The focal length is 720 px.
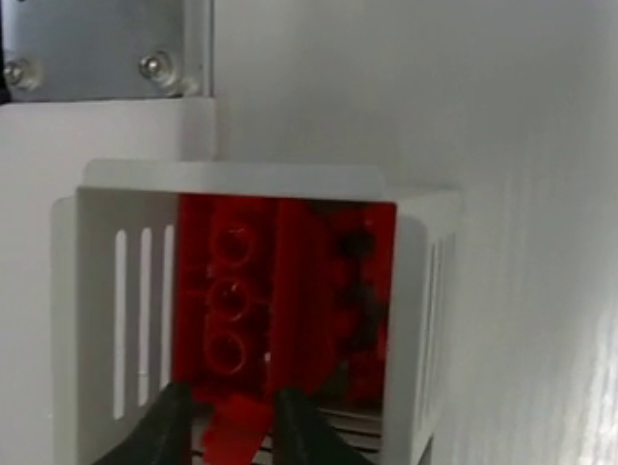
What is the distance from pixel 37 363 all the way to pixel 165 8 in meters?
0.152

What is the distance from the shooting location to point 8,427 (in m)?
0.300

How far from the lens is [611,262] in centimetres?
22.7

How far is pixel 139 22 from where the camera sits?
25.6 cm

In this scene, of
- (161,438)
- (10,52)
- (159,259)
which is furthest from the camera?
(10,52)

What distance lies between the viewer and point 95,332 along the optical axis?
0.566ft

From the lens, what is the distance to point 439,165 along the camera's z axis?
24.0 centimetres

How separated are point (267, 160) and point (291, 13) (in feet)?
0.163

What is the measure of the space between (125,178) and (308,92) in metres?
0.108

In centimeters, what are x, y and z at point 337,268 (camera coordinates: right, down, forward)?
(0.9, 1.1, 22.8)

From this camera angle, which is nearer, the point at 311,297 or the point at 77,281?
the point at 77,281

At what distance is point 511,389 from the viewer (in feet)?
0.784

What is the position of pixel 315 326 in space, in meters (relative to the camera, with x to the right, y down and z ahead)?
(0.002, 0.029, 0.222)

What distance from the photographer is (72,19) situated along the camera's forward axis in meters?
0.263

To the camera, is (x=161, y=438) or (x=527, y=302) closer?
(x=161, y=438)

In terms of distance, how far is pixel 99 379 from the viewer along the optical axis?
0.576 feet

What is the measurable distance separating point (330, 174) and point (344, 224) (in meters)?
0.090

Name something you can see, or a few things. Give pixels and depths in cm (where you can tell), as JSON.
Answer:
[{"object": "end white bin", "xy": [95, 304], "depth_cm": 17.2}, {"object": "red brick", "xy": [236, 436]}]
